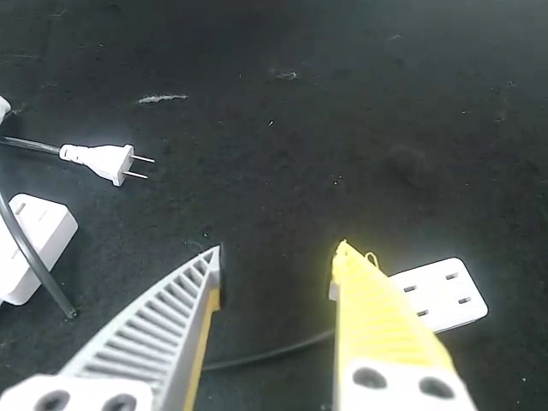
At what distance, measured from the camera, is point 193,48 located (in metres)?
0.321

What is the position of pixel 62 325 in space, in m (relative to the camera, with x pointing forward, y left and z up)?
(0.179, 0.092, -0.058)

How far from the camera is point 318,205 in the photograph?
0.761ft

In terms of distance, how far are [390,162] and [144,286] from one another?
170 millimetres

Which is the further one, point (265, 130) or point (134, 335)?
point (265, 130)

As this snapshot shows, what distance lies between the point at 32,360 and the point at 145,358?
12.6cm

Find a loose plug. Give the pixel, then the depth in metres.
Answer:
(101, 160), 0.225 metres

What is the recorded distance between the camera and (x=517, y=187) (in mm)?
252

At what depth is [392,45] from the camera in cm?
34.6

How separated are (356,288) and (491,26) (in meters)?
0.376

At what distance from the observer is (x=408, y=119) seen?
0.939 ft

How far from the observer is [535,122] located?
0.962ft

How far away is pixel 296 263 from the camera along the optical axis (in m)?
0.207

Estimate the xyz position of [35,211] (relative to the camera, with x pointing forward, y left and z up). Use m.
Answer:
(0.189, 0.110, -0.006)

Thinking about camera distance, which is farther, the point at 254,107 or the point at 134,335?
the point at 254,107

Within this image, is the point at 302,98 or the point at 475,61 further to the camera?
the point at 475,61

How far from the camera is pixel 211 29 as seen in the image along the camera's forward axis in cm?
34.1

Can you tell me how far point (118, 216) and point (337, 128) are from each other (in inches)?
6.15

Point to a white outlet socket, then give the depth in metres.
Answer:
(441, 293), 0.181 metres
